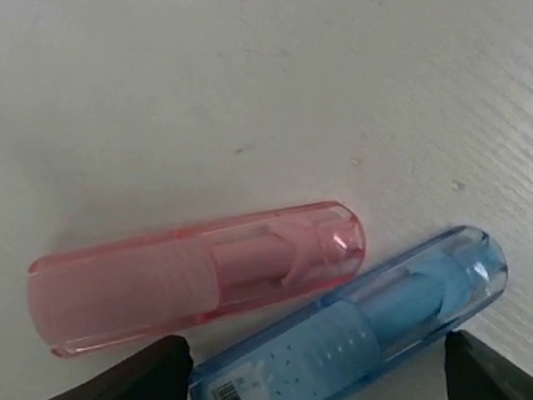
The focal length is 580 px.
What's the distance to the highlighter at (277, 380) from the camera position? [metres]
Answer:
0.138 m
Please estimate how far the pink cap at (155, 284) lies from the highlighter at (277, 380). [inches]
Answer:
1.5 in
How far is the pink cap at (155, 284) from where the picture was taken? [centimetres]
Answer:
14.1 cm
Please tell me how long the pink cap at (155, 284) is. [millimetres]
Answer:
84 mm
